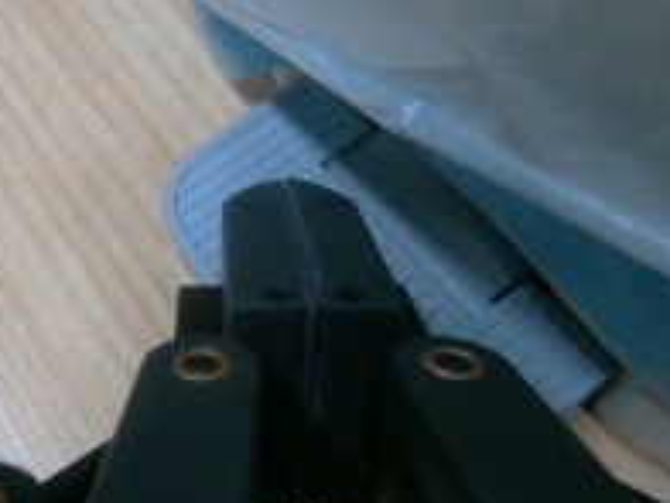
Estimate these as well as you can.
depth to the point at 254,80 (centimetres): 15.0
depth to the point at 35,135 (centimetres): 14.0
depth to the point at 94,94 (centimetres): 14.6
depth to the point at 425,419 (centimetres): 6.8
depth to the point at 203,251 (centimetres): 11.2
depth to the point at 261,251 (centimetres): 8.7
